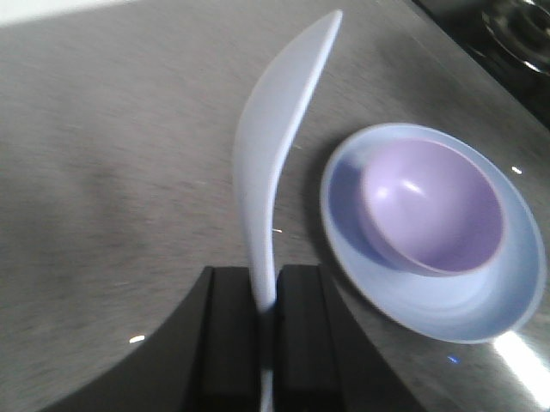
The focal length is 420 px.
Quick one: the spot at column 33, row 87 or the spoon at column 278, row 137, which is farther out from the camera?
spot at column 33, row 87
Need depth of the spot at column 229, row 15 from the camera. Report lengths in cm.
53.6
Okay, the spot at column 390, row 210 versus the spot at column 74, row 329: which one's closer to the camera?
spot at column 74, row 329
Is the spot at column 154, row 124 farther from the camera than the spot at column 101, row 361, or is it the other way around?
spot at column 154, row 124
Can you tell if the spot at column 503, row 252 is more than 100 centimetres away from the camera?
No
How far from the spoon at column 278, row 137 is the spot at column 33, row 87? Report lengths in cm.
39.4
